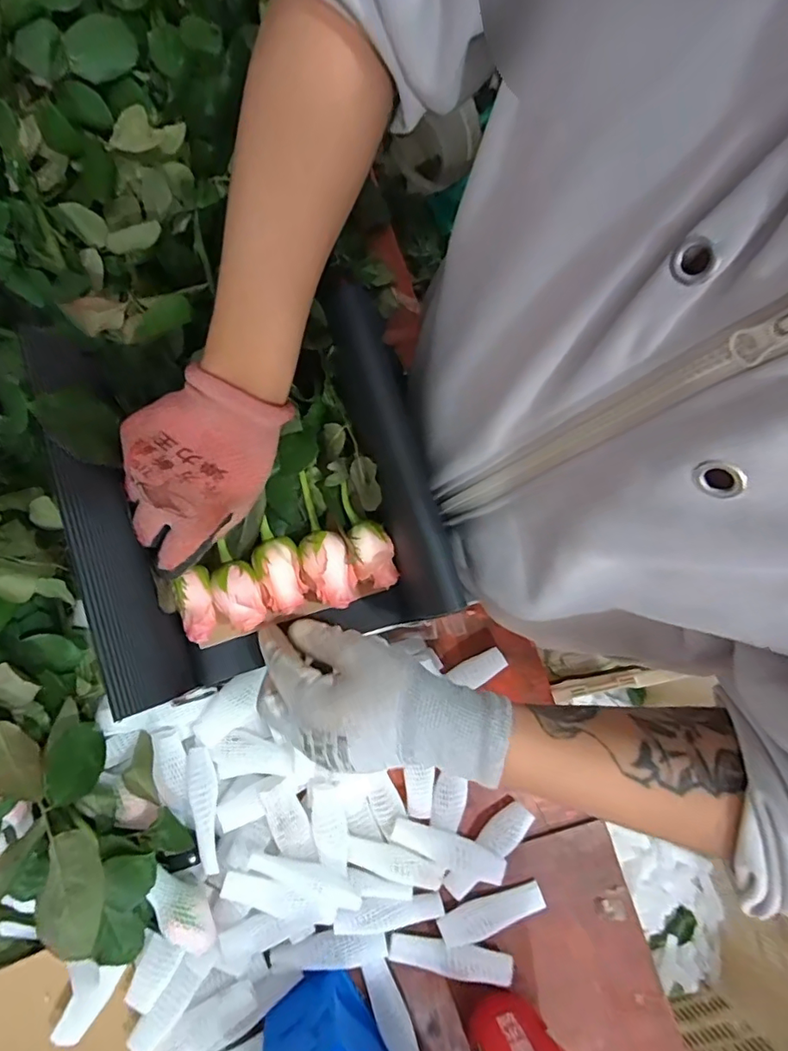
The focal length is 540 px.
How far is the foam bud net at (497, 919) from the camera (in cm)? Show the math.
Edges: (440, 935), (542, 895)
Actual size ≈ 8.5 cm
Size in the image = sqrt((542 - 440)^2 + (935 - 895)^2) = 110 px
Distance from the camera = focal length * actual size / size in the image = 540 * 8.5 / 110 = 41.7 cm
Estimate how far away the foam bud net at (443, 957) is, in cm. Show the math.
Edges: (389, 948), (514, 973)
Actual size ≈ 9.8 cm
Size in the image = sqrt((514 - 389)^2 + (973 - 948)^2) = 127 px
Distance from the camera = focal length * actual size / size in the image = 540 * 9.8 / 127 = 41.7 cm
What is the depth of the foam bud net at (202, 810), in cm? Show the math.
Edges: (199, 744), (211, 877)
Actual size ≈ 9.9 cm
Size in the image = sqrt((211 - 199)^2 + (877 - 744)^2) = 134 px
Distance from the camera = focal length * actual size / size in the image = 540 * 9.9 / 134 = 39.9 cm
